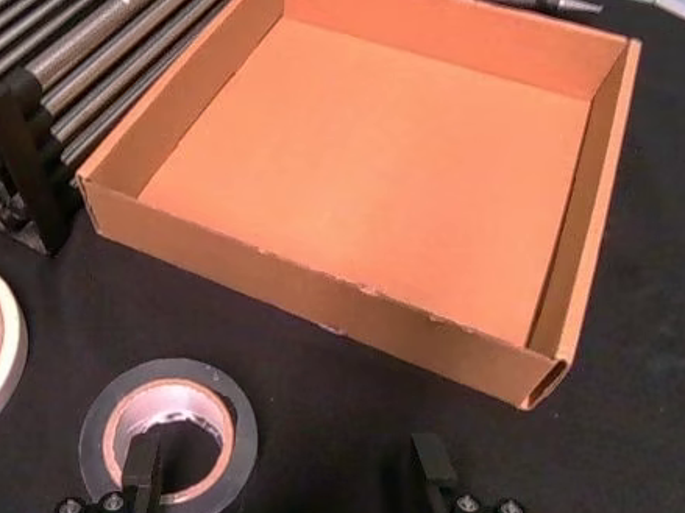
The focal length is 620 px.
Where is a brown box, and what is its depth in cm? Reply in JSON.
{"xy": [373, 153], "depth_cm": 31.4}
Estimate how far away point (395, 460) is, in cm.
22.2
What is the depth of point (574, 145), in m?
0.316
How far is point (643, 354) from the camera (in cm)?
24.6
